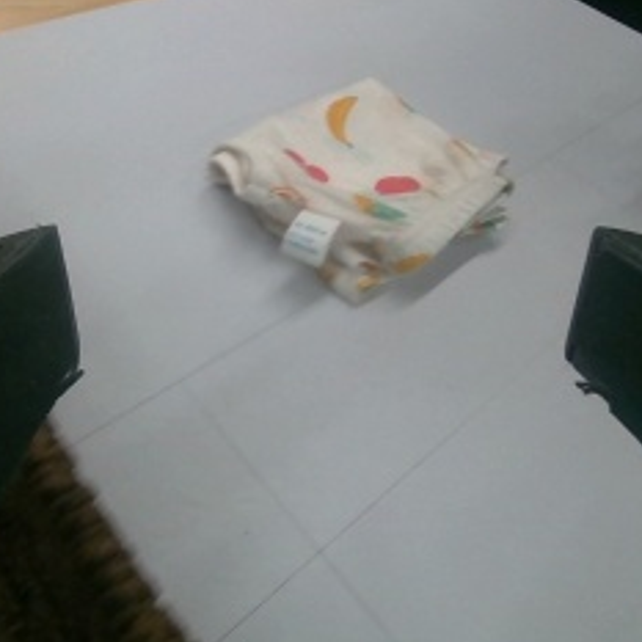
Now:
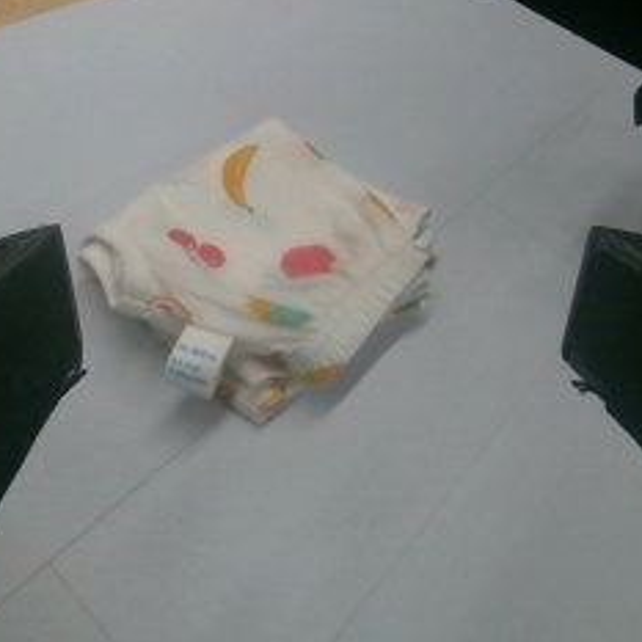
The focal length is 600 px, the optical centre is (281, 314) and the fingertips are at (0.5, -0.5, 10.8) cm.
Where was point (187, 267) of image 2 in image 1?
[299, 176]
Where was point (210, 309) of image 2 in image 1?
[322, 200]
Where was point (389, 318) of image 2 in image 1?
[470, 231]
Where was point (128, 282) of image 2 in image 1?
[255, 174]
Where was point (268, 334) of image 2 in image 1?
[369, 222]
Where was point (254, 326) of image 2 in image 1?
[358, 215]
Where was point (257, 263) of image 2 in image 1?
[355, 184]
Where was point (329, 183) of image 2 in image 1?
[418, 130]
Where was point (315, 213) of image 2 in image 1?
[406, 152]
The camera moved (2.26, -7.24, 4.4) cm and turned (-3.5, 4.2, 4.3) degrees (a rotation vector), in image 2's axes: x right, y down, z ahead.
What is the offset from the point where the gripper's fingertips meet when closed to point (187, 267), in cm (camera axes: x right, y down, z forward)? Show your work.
In image 1: (299, 176)
Lens distortion: small
With the camera's turn undone = (299, 176) rotated by (3.5, -4.2, -4.3) degrees = (243, 137)
Shift in y = 137 − 267 = -130 px
Pixels from centre = 137 − 314 = -177 px
Depth = (focal length × move down − pixels from centre × move ahead) ÷ shift = (600 × (-7.24) − (-177) × 4.4) ÷ (-130) = (-4344 − (-778.8)) ÷ (-130) = -3565.2 ÷ (-130) = 27.4 cm
Right of the camera = (x − centre x) × depth ÷ focal length = (187 − 281) × 27.4 ÷ 600 = -4.3 cm
Down from the camera = (y − centre y) × depth ÷ focal length = (267 − 314) × 27.4 ÷ 600 = -2.1 cm
From the fingertips = (right, down, depth) − fingertips = (-4.3, -2.1, 27.4) − (0.5, -0.5, 10.8) = (-4.8, -1.6, 16.6) cm
Between the fingers? no
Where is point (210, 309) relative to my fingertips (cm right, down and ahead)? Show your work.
In image 1: (322, 200)
Lens distortion: small
With the camera's turn undone = (322, 200) rotated by (3.5, -4.2, -4.3) degrees = (268, 161)
Shift in y = 161 − 309 = -148 px
Pixels from centre = 161 − 314 = -153 px
Depth = (focal length × move down − pixels from centre × move ahead) ÷ shift = (600 × (-7.24) − (-153) × 4.4) ÷ (-148) = (-4344 − (-673.2)) ÷ (-148) = -3670.8 ÷ (-148) = 24.8 cm
Right of the camera = (x − centre x) × depth ÷ focal length = (210 − 281) × 24.8 ÷ 600 = -2.9 cm
Down from the camera = (y − centre y) × depth ÷ focal length = (309 − 314) × 24.8 ÷ 600 = -0.2 cm
From the fingertips = (right, down, depth) − fingertips = (-2.9, -0.2, 24.8) − (0.5, -0.5, 10.8) = (-3.4, 0.3, 14.0) cm
Between the fingers? no
